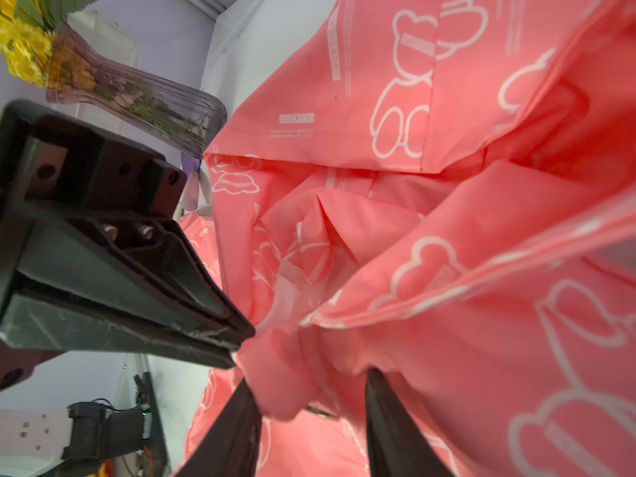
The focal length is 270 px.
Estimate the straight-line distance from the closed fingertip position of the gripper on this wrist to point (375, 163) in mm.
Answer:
109

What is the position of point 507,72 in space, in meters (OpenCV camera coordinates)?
(0.073, -0.060, 0.105)

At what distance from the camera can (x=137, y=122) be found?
0.386 m

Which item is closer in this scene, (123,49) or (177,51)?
(123,49)

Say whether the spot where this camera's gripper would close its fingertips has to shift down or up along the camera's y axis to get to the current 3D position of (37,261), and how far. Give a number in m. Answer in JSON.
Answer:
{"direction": "up", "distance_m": 0.042}

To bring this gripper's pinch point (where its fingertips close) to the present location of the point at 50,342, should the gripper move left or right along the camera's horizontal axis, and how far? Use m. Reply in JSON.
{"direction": "left", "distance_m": 0.096}

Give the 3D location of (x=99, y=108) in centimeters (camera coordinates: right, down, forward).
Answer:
(-30.0, -16.5, 35.3)

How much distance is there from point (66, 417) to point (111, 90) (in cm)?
43.9

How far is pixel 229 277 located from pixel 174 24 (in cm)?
66.1

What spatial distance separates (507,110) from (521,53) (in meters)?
0.018

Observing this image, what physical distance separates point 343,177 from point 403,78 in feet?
0.194

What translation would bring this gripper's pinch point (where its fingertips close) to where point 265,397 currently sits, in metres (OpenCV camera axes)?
(-0.014, -0.003, -0.012)

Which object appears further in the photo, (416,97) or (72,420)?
(72,420)

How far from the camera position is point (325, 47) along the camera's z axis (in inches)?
6.01

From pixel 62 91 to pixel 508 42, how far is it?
0.453 m

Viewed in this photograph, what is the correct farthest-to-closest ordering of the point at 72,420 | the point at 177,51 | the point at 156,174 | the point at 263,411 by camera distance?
1. the point at 177,51
2. the point at 72,420
3. the point at 156,174
4. the point at 263,411

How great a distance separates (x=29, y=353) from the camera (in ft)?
0.356

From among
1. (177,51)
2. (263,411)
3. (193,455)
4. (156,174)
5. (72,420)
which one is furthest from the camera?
(177,51)

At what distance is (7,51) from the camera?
0.286 m

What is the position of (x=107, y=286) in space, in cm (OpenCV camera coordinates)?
(-7.4, 1.6, 9.2)

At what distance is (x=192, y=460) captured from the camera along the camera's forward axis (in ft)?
0.199

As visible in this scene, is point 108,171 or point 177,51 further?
point 177,51

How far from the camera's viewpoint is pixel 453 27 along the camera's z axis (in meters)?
0.115

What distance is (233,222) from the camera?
165mm

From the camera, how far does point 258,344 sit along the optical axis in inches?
3.69

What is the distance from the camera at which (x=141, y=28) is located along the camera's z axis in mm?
529

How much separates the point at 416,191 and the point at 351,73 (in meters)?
0.072
